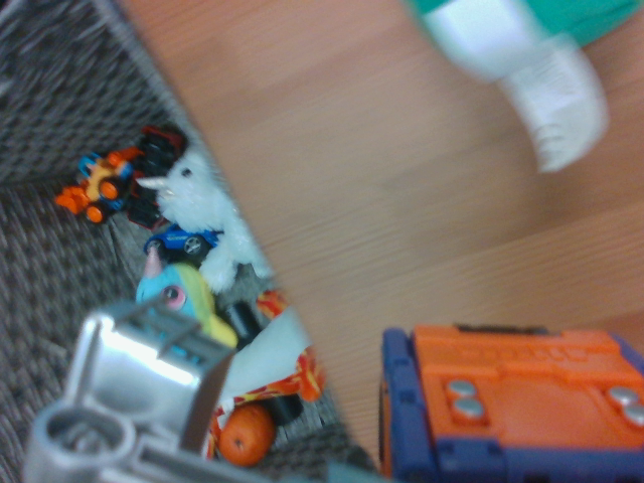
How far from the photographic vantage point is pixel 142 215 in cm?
79.9

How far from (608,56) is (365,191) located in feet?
0.36

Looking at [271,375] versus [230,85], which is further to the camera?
[271,375]

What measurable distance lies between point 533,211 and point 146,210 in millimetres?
627

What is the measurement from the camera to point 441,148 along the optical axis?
26.0cm

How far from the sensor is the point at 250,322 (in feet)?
2.69

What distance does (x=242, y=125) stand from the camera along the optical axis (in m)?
0.28

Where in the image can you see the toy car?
(513,401)

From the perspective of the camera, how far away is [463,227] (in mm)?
265

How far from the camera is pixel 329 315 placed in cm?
28.8

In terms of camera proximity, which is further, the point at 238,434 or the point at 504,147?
the point at 238,434

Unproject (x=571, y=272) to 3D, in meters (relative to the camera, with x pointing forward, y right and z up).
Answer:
(0.256, 0.103, -0.015)

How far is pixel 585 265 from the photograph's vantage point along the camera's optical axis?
0.25 m

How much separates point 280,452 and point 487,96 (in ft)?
2.19

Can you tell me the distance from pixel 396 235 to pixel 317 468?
0.52 meters

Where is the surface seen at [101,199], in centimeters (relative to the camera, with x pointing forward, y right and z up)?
(79.2, -28.7, 4.7)

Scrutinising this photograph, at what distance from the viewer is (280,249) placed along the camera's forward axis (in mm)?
289

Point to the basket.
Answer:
(61,111)
